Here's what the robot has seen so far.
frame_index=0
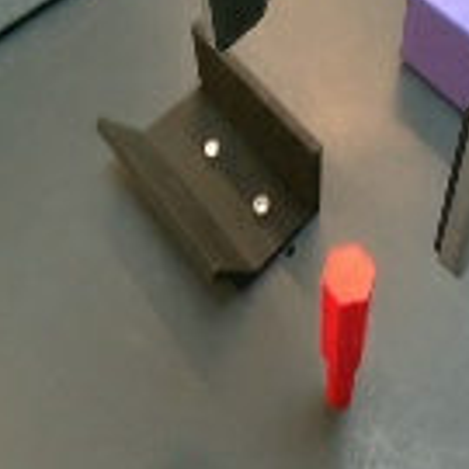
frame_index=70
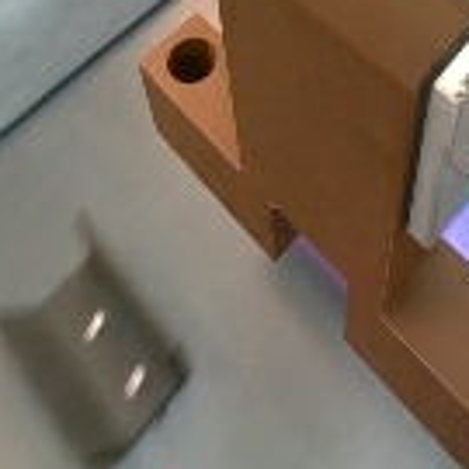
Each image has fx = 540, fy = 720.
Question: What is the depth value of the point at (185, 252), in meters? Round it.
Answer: That's 0.47m.

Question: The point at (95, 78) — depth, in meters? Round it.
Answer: Close to 0.56m.

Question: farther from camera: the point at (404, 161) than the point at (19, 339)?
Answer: no

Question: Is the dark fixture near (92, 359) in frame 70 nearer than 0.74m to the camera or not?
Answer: yes

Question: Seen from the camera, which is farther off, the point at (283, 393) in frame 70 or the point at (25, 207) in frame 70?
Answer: That's the point at (25, 207) in frame 70.

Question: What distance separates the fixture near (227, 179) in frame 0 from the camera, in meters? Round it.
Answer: That's 0.37m.

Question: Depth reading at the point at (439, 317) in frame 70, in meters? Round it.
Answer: 0.15m or so.

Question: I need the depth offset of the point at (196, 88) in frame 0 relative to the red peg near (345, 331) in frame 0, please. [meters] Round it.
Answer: About 0.17m.

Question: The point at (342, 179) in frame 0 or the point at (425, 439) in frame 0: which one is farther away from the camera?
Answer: It would be the point at (342, 179) in frame 0.

